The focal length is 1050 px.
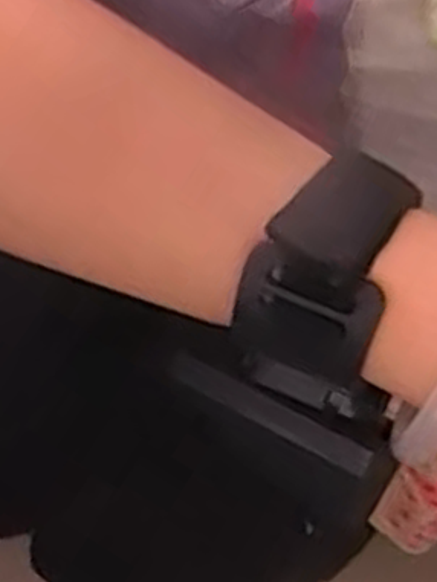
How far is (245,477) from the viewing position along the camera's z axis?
54.9cm

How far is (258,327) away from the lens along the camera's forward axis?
27.2 centimetres

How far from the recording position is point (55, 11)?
0.934ft

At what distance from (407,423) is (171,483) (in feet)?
0.996

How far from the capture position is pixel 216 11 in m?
0.348

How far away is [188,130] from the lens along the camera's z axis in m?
0.274

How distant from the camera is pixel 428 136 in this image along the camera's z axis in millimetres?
361

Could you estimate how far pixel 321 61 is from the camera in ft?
1.135

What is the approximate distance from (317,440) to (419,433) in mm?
38

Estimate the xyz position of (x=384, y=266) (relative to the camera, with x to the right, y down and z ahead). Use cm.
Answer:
(4.0, -0.6, 25.1)

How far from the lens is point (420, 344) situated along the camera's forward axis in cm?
25.1

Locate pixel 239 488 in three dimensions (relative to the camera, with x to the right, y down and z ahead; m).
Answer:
(0.011, 0.105, 0.554)

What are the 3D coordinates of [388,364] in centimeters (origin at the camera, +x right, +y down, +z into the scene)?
(4.2, 1.8, 25.8)

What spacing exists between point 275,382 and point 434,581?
881 mm

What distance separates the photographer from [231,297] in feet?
0.887
